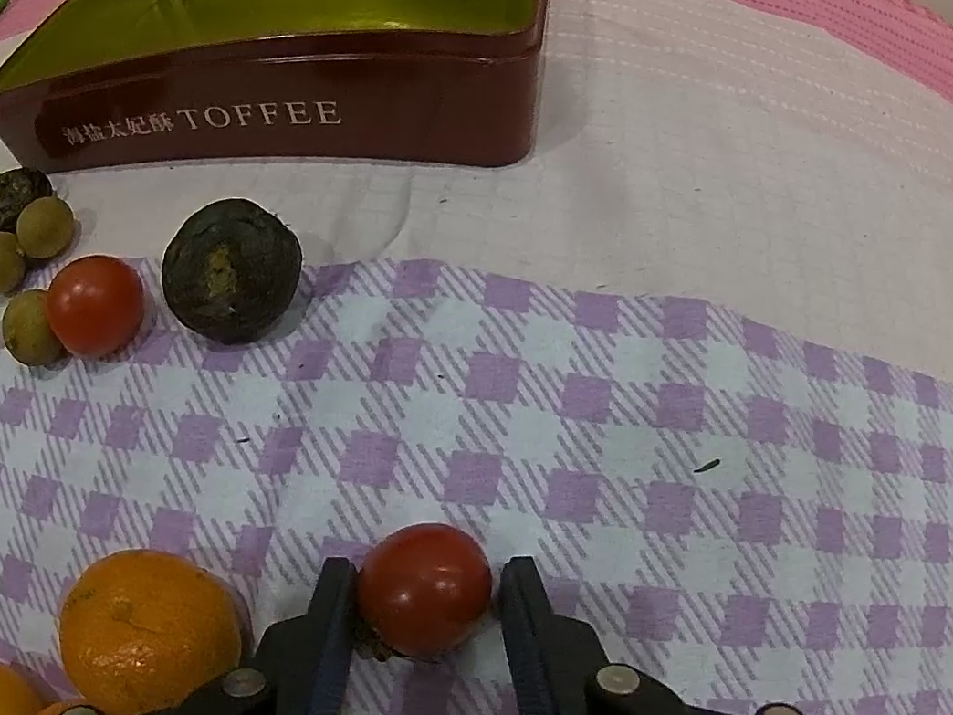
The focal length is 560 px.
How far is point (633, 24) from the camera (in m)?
0.198
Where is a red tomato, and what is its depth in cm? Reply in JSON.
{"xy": [425, 592], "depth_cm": 10.2}
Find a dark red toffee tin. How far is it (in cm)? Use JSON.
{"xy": [284, 117], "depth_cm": 15.8}
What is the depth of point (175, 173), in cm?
17.2
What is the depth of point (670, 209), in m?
0.154
